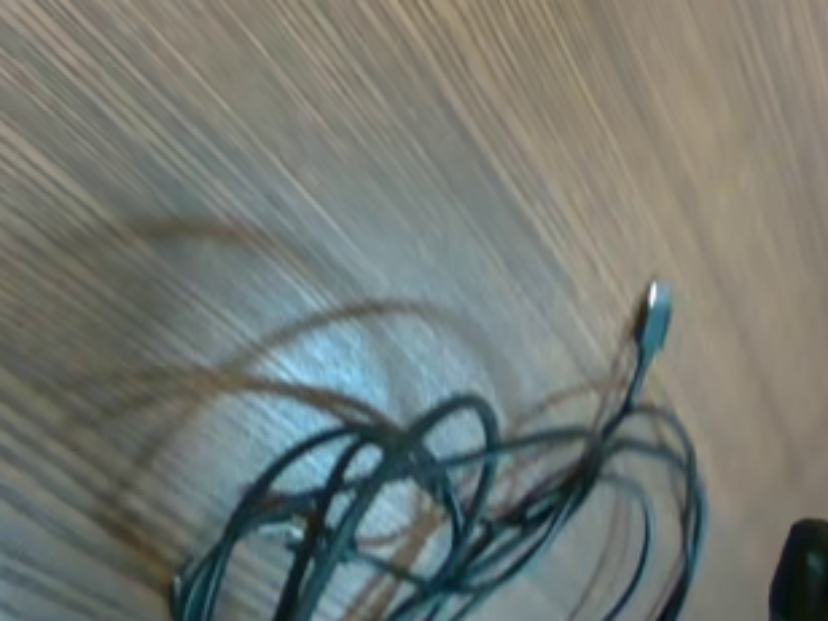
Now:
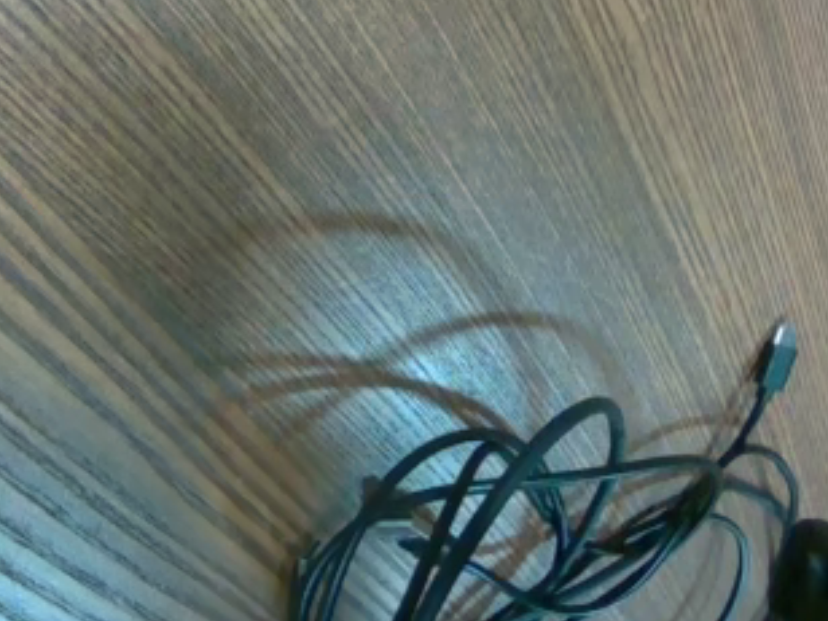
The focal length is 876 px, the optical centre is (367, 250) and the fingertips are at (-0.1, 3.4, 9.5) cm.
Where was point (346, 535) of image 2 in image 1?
[220, 543]
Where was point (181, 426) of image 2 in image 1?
[30, 456]
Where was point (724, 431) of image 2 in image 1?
[612, 394]
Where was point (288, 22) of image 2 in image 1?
[81, 39]
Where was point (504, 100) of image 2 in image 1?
[327, 95]
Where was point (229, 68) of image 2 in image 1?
[24, 91]
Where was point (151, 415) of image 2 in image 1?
out of view
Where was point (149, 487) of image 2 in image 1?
[7, 524]
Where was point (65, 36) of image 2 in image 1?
out of view
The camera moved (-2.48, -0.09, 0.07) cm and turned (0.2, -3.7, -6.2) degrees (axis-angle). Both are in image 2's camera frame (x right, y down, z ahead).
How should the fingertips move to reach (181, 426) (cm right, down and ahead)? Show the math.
Match in image 1: (30, 456)
Lens distortion: small
Corrected for the turn = (30, 456) rotated by (-0.2, 3.7, 6.2) degrees = (73, 421)
Parallax in x = 73 - 181 = -108 px
Pixels from centre = 73 - 367 = -294 px
Depth = (focal length * move right - pixels from centre * move ahead) / parallax = (876 * (-2.48) - (-294) * 0.07) / (-108) = (-2172.48 - (-20.58)) / (-108) = -2151.9 / (-108) = 19.9 cm
Right of the camera = (x - centre x) * depth / focal length = (181 - 367) * 19.9 / 876 = -4.2 cm
Down from the camera = (y - centre y) * depth / focal length = (426 - 250) * 19.9 / 876 = 4.0 cm
From the fingertips = (right, down, depth) - fingertips = (-4.2, 4.0, 19.9) - (-0.1, 3.4, 9.5) = (-4.1, 0.6, 10.4) cm
Between the fingers? no
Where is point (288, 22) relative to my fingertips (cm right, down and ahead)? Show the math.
Match in image 1: (81, 39)
Lens distortion: small
Corrected for the turn = (81, 39) rotated by (-0.2, 3.7, 6.2) degrees = (166, 20)
Parallax in x = 166 - 288 = -122 px
Pixels from centre = 166 - 367 = -201 px
Depth = (focal length * move right - pixels from centre * move ahead) / parallax = (876 * (-2.48) - (-201) * 0.07) / (-122) = (-2172.48 - (-14.07)) / (-122) = -2158.41 / (-122) = 17.7 cm
Right of the camera = (x - centre x) * depth / focal length = (288 - 367) * 17.7 / 876 = -1.6 cm
Down from the camera = (y - centre y) * depth / focal length = (22 - 250) * 17.7 / 876 = -4.6 cm
From the fingertips = (right, down, depth) - fingertips = (-1.6, -4.6, 17.7) - (-0.1, 3.4, 9.5) = (-1.5, -8.0, 8.2) cm
Between the fingers? no
